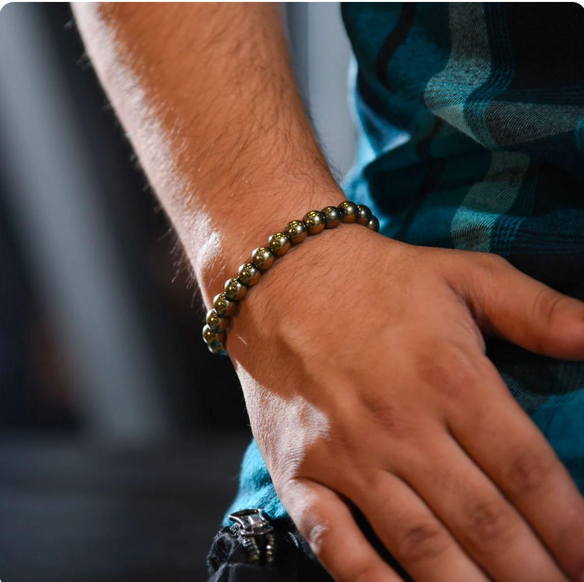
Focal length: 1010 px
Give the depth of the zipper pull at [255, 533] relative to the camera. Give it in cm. 35.0 cm
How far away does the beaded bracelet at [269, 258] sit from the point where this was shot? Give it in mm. 364 mm
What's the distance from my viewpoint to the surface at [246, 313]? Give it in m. 0.370 m
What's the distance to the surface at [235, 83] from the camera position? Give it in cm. 40.2 cm
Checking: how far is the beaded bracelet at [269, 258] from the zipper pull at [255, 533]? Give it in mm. 97 mm
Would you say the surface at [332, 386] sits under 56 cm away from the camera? yep
